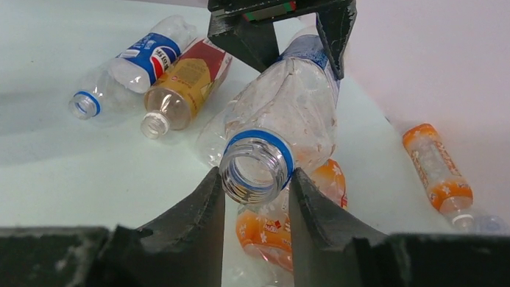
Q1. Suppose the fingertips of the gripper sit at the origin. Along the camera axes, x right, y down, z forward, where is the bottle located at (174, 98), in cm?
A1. (-9.8, -6.4, 22.4)

